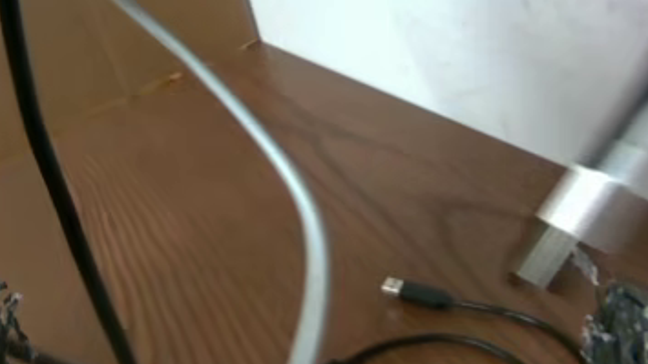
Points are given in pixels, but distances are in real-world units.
The point at [632, 273] and the point at [232, 222] sit about thirty-one centimetres from each other.
The point at [282, 13] and the point at [128, 147] sit about twenty-eight centimetres from each other.
The point at [70, 255] and the point at [265, 10] sit about forty-seven centimetres from each other.
Comparing the point at [428, 154] and the point at [632, 273], the smaller distance from the camera belongs to the point at [632, 273].
The camera is separated from the point at [232, 222] by fifty-three centimetres.
Given the point at [70, 255] and the point at [265, 10], the farther one from the lens is the point at [265, 10].
